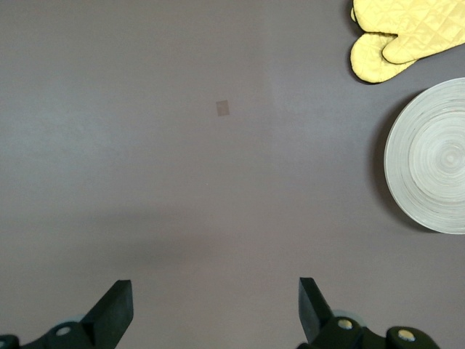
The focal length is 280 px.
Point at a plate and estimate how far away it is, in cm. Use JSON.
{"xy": [425, 145], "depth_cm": 55.3}
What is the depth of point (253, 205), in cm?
57.8
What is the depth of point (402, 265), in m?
0.587
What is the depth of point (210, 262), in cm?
58.7
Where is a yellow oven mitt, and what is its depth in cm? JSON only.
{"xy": [429, 27], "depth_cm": 53.4}
